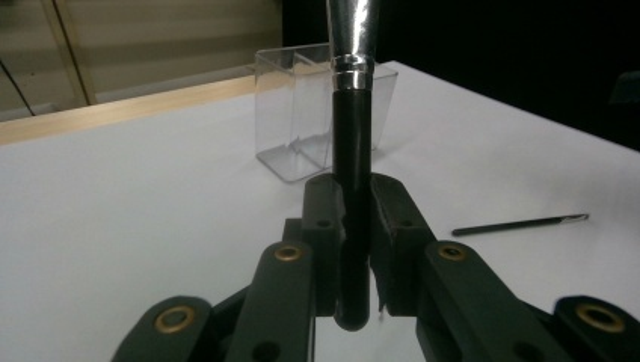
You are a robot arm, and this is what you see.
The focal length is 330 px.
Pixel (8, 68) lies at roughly 1.05 metres from the camera.
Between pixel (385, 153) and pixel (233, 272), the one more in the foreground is pixel (233, 272).
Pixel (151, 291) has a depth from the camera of 0.20 metres.
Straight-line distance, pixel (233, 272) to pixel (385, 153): 0.21 metres.
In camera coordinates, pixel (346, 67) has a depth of 0.08 metres.
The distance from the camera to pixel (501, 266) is 0.25 metres.
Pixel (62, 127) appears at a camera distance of 0.36 metres.
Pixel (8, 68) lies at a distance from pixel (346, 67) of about 1.44 metres.
